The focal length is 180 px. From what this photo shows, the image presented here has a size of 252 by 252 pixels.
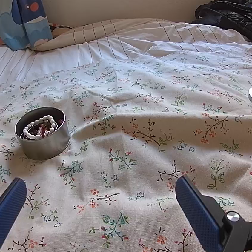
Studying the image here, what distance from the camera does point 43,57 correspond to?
0.795 meters

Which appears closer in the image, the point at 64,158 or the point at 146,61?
the point at 64,158

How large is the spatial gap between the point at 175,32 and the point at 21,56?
768 millimetres

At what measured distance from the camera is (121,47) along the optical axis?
72.1cm

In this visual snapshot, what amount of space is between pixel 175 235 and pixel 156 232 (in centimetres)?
2.0

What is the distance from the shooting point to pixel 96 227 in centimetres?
17.2

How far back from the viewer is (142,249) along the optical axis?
147 millimetres

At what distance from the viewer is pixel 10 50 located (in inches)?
30.65

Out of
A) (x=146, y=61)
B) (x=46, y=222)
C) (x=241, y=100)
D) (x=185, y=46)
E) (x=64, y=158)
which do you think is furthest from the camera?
(x=185, y=46)

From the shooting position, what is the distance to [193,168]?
0.778ft

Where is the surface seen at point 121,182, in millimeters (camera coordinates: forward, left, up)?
(240, 5, -76)

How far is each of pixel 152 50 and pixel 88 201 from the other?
1.961 feet

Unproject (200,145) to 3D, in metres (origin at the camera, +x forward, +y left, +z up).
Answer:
(0.263, -0.113, -0.030)

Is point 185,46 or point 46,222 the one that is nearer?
point 46,222

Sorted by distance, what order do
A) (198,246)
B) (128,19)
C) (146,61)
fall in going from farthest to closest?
1. (128,19)
2. (146,61)
3. (198,246)

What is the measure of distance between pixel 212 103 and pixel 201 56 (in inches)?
11.90

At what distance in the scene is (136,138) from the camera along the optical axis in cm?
29.1

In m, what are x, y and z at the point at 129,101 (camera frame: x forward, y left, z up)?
(0.363, -0.007, 0.049)

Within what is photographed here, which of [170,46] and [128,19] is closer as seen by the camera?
[170,46]

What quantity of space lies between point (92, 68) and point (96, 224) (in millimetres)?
514

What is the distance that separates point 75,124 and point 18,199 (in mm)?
284

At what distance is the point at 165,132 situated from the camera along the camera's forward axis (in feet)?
0.947

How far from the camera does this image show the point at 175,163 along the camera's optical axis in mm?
255
